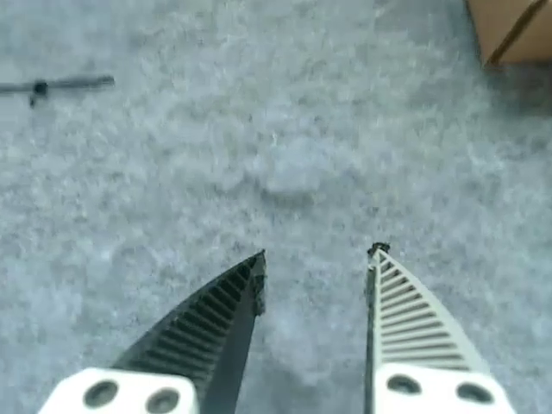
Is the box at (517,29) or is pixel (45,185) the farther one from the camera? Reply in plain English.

Pixel (45,185) sits farther back.

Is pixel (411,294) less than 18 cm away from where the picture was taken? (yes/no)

Yes

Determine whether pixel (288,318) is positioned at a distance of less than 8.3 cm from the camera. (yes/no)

No

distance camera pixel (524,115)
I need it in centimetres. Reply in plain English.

Close to 14.4 cm.

